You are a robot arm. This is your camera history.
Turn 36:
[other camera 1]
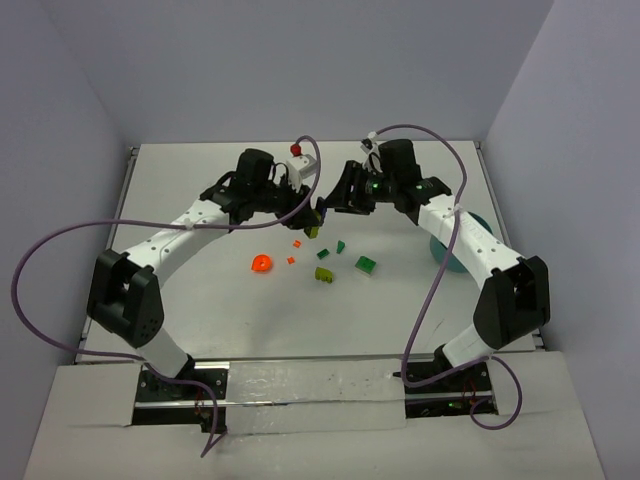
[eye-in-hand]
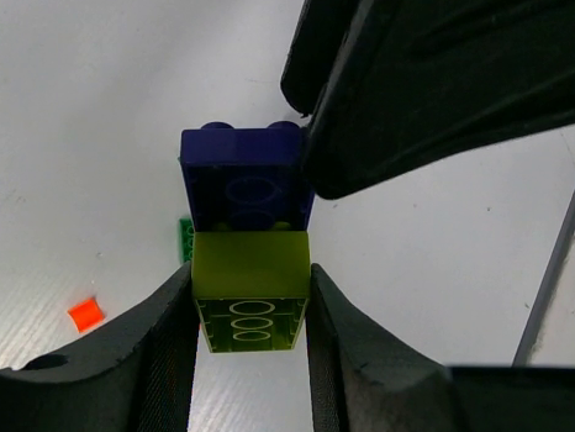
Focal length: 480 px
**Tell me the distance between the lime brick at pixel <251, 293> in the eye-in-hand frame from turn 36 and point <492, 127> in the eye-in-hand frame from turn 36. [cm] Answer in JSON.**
{"value_cm": 6.9}

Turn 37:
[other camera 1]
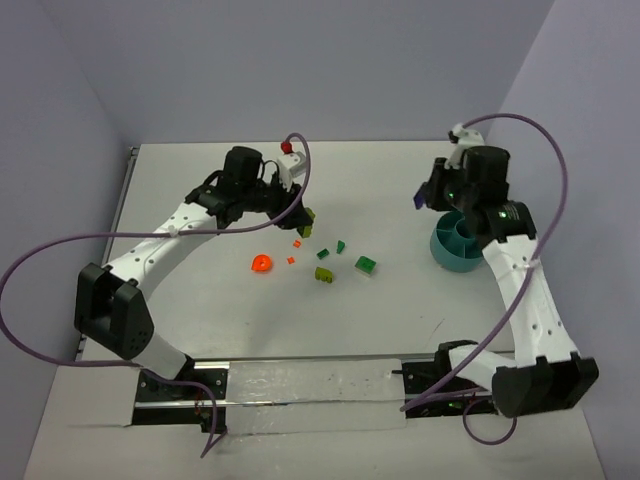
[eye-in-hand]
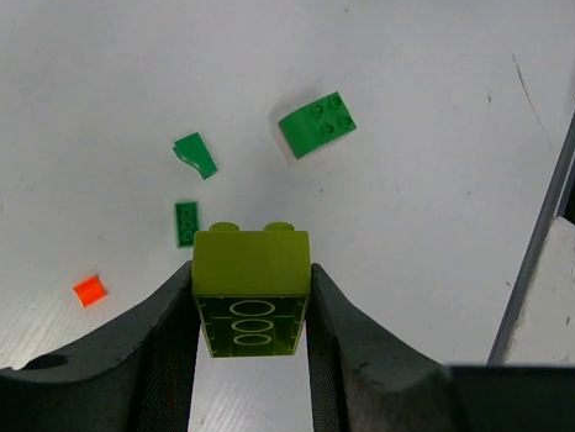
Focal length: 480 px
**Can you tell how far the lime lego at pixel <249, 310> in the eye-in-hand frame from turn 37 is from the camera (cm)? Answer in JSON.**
{"value_cm": 13.7}

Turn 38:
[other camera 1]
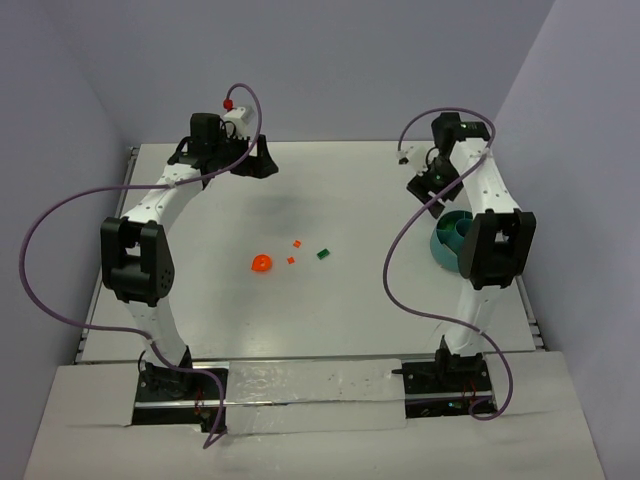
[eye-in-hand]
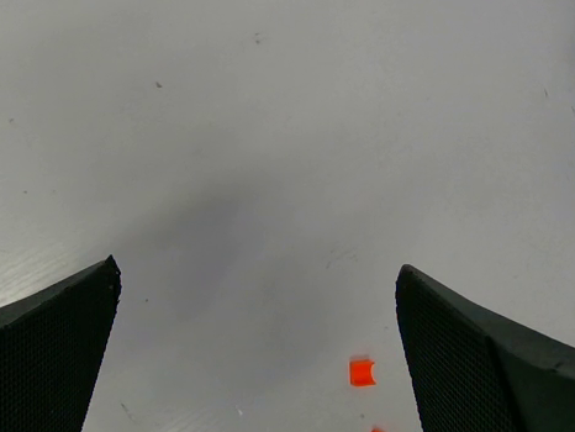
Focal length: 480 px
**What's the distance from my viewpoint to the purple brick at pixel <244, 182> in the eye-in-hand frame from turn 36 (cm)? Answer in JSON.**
{"value_cm": 11.6}

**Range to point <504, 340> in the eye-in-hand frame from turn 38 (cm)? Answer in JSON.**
{"value_cm": 8.8}

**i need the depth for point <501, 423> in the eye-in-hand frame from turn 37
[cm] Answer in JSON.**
{"value_cm": 3.1}

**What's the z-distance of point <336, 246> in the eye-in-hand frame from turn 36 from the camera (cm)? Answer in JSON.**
{"value_cm": 35.7}

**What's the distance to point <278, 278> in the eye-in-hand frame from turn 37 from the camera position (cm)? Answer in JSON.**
{"value_cm": 12.7}

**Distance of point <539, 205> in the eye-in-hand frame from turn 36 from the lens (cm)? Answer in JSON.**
{"value_cm": 42.5}

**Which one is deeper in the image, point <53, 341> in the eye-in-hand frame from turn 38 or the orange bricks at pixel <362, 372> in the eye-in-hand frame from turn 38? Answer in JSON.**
{"value": "orange bricks at pixel <362, 372> in the eye-in-hand frame from turn 38"}

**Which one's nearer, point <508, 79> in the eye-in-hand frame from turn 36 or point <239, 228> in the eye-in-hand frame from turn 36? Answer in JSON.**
{"value": "point <508, 79> in the eye-in-hand frame from turn 36"}

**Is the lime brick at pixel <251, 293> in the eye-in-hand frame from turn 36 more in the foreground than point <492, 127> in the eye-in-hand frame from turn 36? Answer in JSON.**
{"value": false}

